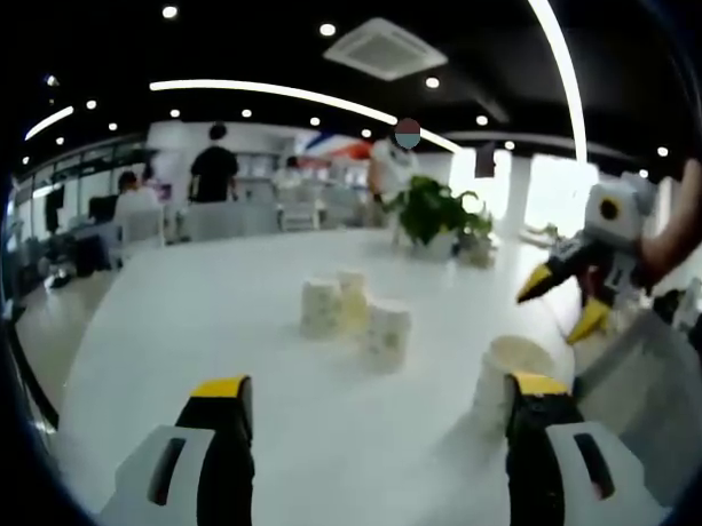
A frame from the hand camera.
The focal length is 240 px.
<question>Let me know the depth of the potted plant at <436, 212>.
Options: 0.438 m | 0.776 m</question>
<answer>0.776 m</answer>
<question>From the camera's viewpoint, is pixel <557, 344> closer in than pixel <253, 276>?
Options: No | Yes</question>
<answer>Yes</answer>
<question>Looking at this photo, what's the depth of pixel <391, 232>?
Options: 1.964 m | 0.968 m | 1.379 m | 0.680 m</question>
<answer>1.379 m</answer>
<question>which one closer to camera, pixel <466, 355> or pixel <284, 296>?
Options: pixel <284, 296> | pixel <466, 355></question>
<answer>pixel <466, 355></answer>
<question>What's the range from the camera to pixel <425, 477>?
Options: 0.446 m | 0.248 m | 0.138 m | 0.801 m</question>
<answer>0.138 m</answer>
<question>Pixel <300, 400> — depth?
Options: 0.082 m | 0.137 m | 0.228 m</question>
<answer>0.228 m</answer>
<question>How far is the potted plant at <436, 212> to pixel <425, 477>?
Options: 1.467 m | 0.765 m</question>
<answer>0.765 m</answer>
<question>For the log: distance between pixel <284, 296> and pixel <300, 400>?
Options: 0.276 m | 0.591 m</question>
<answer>0.276 m</answer>
